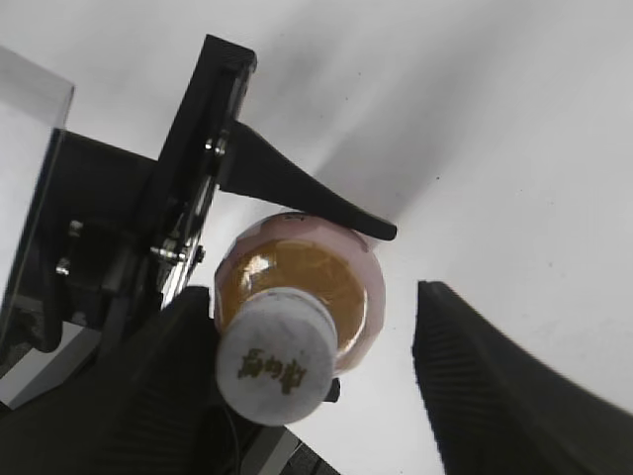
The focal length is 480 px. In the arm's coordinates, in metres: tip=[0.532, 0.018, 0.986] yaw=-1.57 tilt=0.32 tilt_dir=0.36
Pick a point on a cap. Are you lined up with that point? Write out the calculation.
Cap: at (277, 356)
Spot straight below the gripper: (316, 314)
Offset right in the picture ≈ -0.009 m
Offset up in the picture ≈ -0.009 m
Picture right, in the arm's axes = (cos(yaw), sin(yaw)) = (cos(-1.57), sin(-1.57)) = (0.001, -1.000)
Picture up, in the arm's axes = (-sin(yaw), cos(yaw)) = (1.000, 0.001)
Move = offset right × picture right + offset up × picture up = -0.009 × (0.001, -1.000) + (-0.009) × (1.000, 0.001) = (-0.009, 0.009) m
Target = tip + move = (0.532, 0.018) + (-0.009, 0.009) = (0.523, 0.027) m
Length of the move = √((-0.009)² + 0.009²) = 0.013 m
Lined up (within 0.02 m)? 0.013 < 0.02, so yes
